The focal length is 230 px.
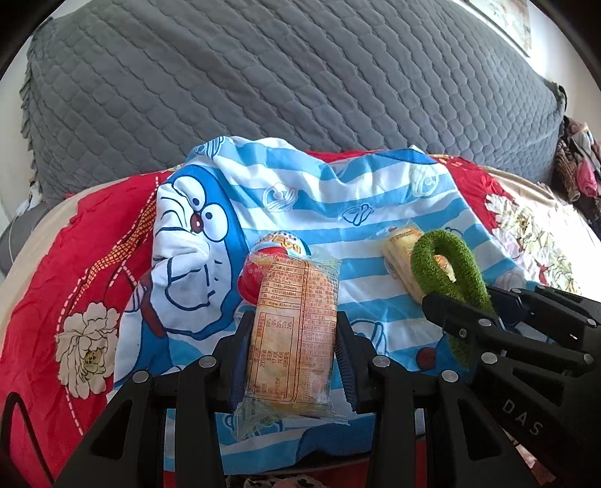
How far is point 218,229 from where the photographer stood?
20.2 centimetres

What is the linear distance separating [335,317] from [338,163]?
0.555ft

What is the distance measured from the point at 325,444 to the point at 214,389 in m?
0.06

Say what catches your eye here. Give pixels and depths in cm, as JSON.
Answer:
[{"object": "grey quilted cover", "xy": [301, 86], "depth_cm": 35.3}, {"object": "blue-striped Doraemon cloth", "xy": [338, 210], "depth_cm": 22.1}, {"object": "orange snack packet", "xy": [295, 330], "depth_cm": 9.9}]

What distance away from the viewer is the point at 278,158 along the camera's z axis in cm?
20.0

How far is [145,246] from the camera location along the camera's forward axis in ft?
0.68

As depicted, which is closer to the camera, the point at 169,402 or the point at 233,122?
the point at 169,402

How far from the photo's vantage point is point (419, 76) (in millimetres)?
349

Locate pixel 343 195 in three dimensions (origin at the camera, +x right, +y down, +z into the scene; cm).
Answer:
(4.3, -5.8, 20.9)

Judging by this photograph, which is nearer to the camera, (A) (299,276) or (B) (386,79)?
(A) (299,276)

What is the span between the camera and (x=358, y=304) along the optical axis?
17.2 centimetres

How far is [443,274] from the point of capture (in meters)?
0.12

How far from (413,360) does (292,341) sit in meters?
0.10

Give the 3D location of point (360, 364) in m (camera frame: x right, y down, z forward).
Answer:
(0.024, 0.040, 0.078)

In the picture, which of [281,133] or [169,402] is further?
[281,133]

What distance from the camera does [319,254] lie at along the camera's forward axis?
20.9 cm

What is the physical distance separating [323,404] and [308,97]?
465mm

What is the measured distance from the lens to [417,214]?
0.729ft
